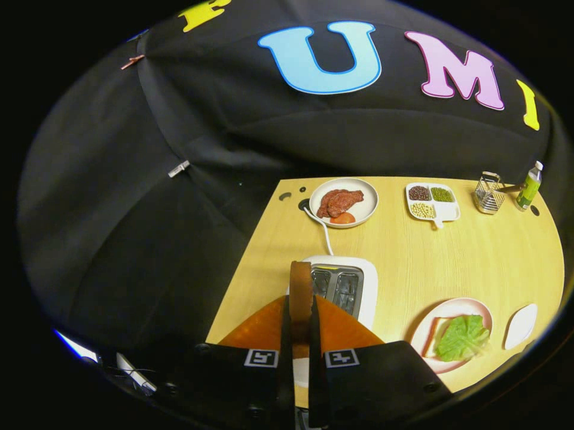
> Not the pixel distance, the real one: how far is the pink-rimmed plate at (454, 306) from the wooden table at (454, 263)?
About 129 millimetres apart.
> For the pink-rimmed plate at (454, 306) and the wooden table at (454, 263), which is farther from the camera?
The wooden table is more distant.
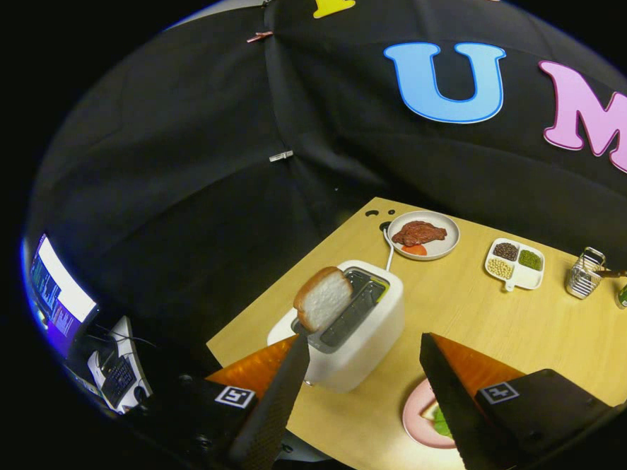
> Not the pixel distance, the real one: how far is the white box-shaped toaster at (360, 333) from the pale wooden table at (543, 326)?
About 406 millimetres apart.
